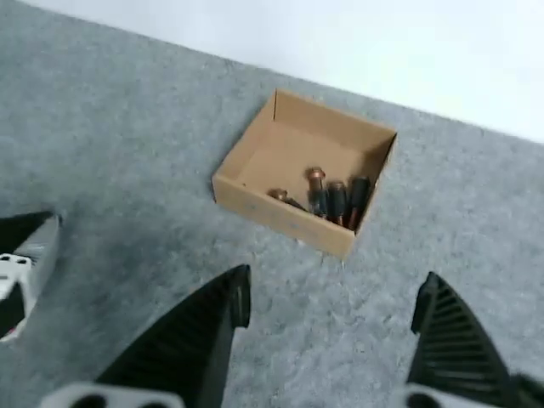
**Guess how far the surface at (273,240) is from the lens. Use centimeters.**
39.8 cm.

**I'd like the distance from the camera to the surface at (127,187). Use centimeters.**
42.7 cm.

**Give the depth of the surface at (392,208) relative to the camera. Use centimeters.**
42.7 cm.

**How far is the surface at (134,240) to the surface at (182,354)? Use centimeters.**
32.9 cm.

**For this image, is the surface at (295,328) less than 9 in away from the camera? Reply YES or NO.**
NO.

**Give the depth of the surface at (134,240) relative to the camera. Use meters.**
0.390 m.

